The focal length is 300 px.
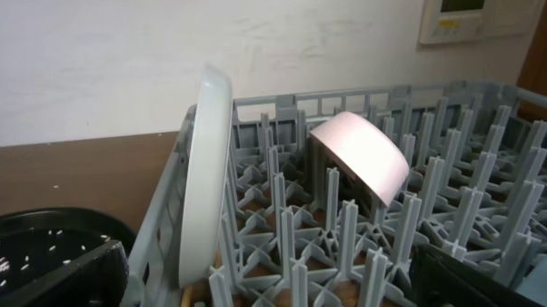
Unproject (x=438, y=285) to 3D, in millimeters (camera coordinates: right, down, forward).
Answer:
(45, 36, 82)

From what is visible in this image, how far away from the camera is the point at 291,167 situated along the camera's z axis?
0.452 meters

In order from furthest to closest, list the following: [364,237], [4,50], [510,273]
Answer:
[4,50]
[364,237]
[510,273]

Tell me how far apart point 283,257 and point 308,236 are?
6.3cm

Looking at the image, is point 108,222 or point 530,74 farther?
point 530,74

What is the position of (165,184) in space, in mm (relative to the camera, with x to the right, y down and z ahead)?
(-100, 29, 272)

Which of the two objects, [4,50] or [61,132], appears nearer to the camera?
[4,50]

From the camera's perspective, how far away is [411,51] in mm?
606

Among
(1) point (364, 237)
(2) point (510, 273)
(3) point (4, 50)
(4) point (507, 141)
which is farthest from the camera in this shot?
(3) point (4, 50)

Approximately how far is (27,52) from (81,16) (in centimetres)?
12.7

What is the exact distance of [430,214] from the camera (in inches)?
13.50

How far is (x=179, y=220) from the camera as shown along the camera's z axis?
0.285 m

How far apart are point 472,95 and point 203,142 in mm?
474

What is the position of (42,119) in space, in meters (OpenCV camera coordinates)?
(-0.479, -0.071, 0.589)

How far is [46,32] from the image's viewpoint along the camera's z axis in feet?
1.696

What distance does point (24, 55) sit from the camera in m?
0.531

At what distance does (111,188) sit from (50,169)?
16.4 centimetres

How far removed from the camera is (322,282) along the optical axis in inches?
11.02

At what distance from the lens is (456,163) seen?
1.423 feet

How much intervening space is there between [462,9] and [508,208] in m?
0.411

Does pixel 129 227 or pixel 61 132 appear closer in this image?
pixel 129 227

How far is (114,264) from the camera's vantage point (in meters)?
0.087

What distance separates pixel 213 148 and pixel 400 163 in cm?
20.2
